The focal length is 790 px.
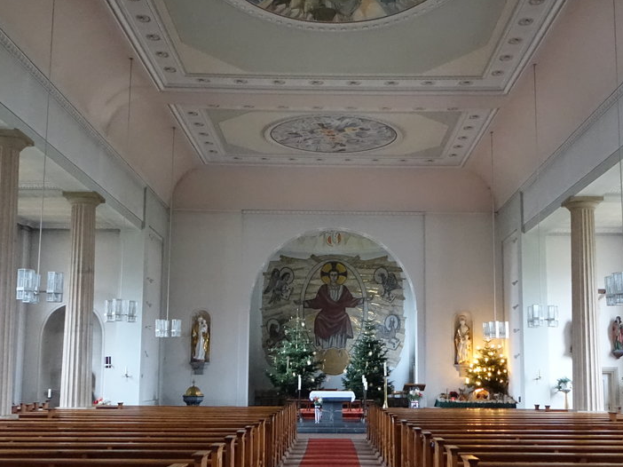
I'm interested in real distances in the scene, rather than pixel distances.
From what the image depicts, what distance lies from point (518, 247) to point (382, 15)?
839 cm

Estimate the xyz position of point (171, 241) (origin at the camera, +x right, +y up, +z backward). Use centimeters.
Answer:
(-371, -23, -2122)

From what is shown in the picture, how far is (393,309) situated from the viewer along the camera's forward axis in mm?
26177

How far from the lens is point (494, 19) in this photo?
12270mm

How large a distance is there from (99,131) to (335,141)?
19.4ft

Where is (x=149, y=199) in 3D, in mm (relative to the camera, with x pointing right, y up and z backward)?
(-3912, 818, -19351)

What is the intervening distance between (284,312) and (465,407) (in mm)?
9596

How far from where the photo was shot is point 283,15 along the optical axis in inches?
483

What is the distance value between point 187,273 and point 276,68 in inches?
336

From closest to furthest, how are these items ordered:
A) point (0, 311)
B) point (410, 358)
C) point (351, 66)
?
point (0, 311), point (351, 66), point (410, 358)

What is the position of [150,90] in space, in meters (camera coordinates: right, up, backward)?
(-3.04, 2.71, -15.23)

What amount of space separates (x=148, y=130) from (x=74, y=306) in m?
4.17

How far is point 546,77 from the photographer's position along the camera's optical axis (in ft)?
45.5

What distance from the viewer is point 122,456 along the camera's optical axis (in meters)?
5.33

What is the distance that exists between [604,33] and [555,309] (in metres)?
5.60

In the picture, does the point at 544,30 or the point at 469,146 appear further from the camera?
the point at 469,146

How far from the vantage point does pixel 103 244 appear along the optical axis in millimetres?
20579

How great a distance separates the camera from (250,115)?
673 inches

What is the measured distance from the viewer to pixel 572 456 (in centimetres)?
548

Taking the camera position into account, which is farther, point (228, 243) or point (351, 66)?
point (228, 243)

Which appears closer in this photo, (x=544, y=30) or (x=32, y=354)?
(x=544, y=30)

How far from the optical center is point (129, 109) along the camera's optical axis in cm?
1581

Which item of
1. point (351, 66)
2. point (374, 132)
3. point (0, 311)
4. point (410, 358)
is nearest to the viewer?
point (0, 311)
